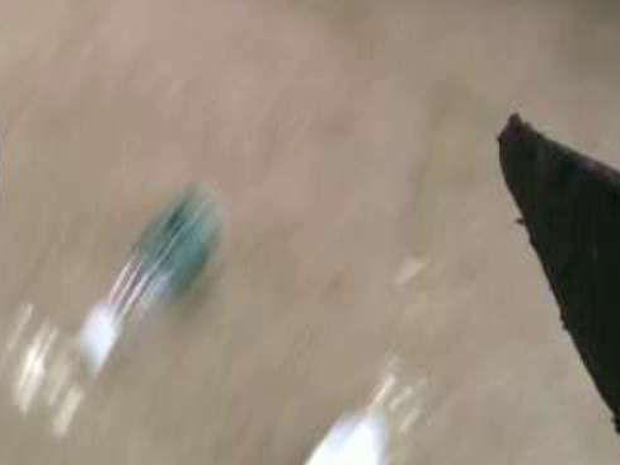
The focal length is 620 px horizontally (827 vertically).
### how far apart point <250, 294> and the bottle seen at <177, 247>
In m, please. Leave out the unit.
0.099

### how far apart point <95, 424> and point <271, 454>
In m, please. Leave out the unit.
0.157

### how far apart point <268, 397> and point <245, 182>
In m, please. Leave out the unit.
0.215

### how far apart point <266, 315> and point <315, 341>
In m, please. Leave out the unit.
0.054

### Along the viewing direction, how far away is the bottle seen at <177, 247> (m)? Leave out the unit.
0.588

